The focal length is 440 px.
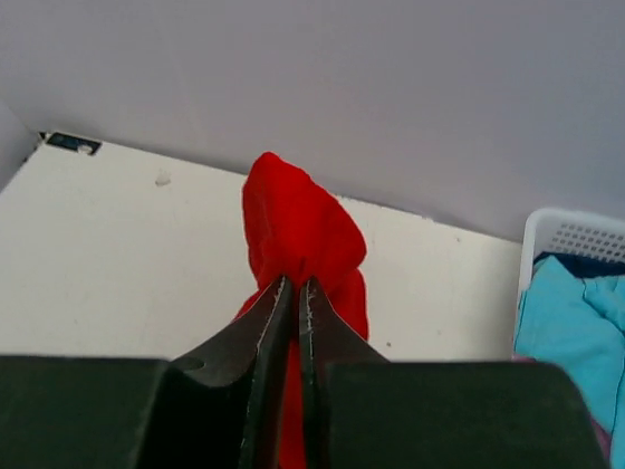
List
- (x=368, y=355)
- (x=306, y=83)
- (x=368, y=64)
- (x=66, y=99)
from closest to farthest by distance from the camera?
1. (x=368, y=355)
2. (x=368, y=64)
3. (x=306, y=83)
4. (x=66, y=99)

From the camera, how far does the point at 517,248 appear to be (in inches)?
26.44

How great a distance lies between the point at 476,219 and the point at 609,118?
245 mm

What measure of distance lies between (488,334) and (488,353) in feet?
0.09

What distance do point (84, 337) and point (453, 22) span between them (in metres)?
0.62

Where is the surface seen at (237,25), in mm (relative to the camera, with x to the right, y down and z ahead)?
(-89, -248, 517)

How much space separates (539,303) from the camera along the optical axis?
49.6 cm

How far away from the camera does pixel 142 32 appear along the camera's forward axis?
1.875ft

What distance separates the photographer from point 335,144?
0.64 meters

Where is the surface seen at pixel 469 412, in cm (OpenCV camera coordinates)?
(1.1, 1.3, 3.1)

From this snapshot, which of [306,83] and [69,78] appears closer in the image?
[306,83]

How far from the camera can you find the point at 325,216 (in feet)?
0.57

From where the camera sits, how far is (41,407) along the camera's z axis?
0.03 meters

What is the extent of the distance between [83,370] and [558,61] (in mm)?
512

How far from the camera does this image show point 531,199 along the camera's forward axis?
0.60 metres

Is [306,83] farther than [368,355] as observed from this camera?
Yes

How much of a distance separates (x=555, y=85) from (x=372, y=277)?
34.2cm

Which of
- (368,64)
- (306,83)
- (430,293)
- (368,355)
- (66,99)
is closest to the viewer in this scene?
(368,355)

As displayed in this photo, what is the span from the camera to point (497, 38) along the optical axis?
1.416ft

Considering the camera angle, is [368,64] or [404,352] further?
[404,352]

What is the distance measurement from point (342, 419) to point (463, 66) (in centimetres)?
50.7

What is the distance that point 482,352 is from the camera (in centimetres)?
59.2

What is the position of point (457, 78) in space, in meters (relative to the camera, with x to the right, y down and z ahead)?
(0.161, -0.173, 0.484)
